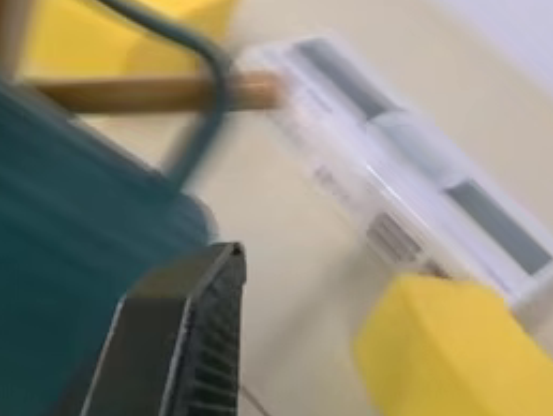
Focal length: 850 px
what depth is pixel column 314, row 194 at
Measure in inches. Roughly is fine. Around 17 inches.
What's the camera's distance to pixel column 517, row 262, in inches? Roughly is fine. Around 16 inches.
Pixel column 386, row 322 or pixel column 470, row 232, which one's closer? Pixel column 386, row 322.
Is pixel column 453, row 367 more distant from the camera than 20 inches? No.
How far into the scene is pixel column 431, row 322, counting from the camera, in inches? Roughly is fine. Around 13 inches.
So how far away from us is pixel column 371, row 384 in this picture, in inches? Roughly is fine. Around 13 inches.
